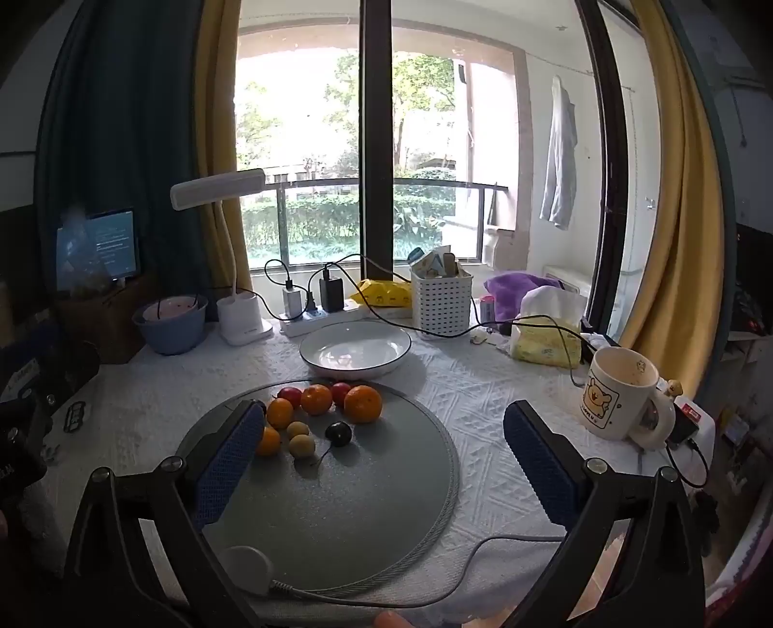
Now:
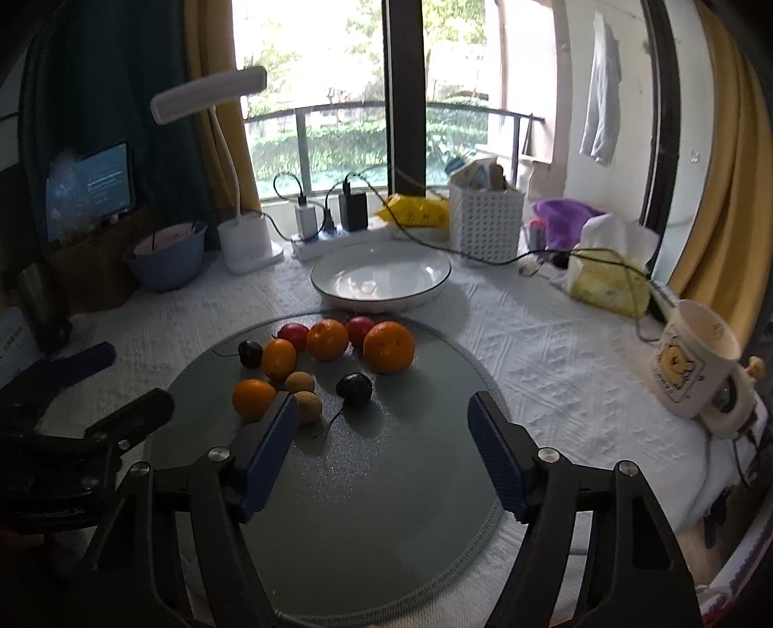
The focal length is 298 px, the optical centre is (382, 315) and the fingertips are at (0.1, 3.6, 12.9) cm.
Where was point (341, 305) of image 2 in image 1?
[325, 374]
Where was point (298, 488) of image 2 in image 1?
[300, 501]
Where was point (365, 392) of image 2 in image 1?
[346, 435]
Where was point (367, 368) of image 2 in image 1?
[347, 420]
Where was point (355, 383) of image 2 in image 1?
[338, 429]
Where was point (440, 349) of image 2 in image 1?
[402, 405]
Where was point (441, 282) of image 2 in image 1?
[403, 354]
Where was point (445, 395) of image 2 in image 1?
[406, 437]
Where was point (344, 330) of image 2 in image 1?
[329, 392]
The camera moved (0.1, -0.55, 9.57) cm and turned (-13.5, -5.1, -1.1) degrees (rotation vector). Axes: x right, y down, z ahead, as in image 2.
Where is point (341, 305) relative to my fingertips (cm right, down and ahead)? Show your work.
Match in image 1: (325, 374)
Lens distortion: too large to triangulate
Depth: about 32.3 cm
Right of the camera = (x - centre x) * depth / focal length = (341 - 382) * 32.3 / 298 = -4.4 cm
Down from the camera = (y - centre y) * depth / focal length = (305 - 315) * 32.3 / 298 = -1.1 cm
Offset = (right, down, depth) - fingertips = (-4.4, -1.1, 32.3) - (0.1, 3.6, 12.9) = (-4.5, -4.7, 19.4) cm
Is that point where the fingertips would close? no
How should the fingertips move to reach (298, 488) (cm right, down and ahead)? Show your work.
Match in image 1: (300, 501)
Lens distortion: too large to triangulate
Depth: about 17.2 cm
Right of the camera: about -5.7 cm
Down from the camera: about 11.7 cm
Offset = (right, down, depth) - fingertips = (-5.7, 11.7, 17.2) - (0.1, 3.6, 12.9) = (-5.8, 8.1, 4.3) cm
Is that point where the fingertips would close? no
